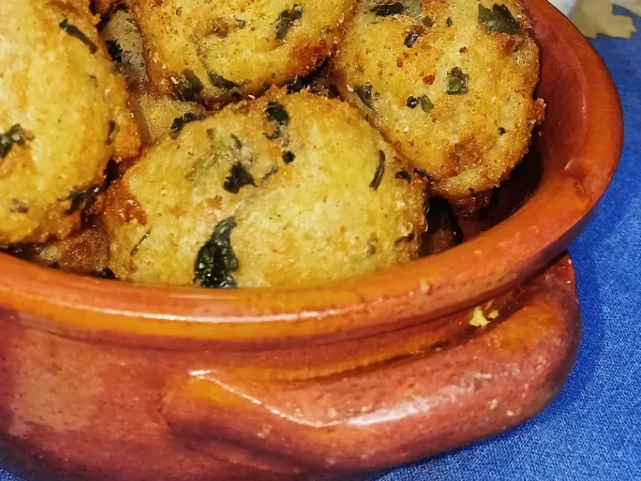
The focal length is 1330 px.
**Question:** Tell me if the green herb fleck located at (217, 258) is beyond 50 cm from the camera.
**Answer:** nope

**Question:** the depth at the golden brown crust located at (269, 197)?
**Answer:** 24.6 cm

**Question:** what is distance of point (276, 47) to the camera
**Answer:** 26.8 cm

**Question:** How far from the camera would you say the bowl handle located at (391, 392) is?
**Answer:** 22.5 cm

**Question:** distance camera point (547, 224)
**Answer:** 23.5 cm

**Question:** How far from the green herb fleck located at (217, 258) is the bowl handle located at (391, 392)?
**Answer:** 4.0 cm

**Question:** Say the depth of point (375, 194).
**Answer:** 24.9 cm

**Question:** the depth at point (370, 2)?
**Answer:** 28.4 cm

